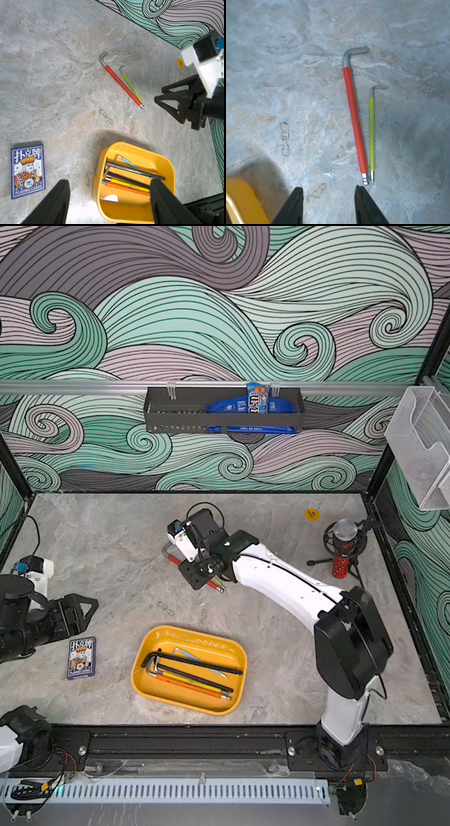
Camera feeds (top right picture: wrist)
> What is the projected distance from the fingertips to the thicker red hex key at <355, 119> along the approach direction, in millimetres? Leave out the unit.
146
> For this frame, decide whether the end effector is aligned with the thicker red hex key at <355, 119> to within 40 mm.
no
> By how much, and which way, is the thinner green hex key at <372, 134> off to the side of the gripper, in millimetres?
80 right
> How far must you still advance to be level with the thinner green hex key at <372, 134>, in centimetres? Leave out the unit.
13.9
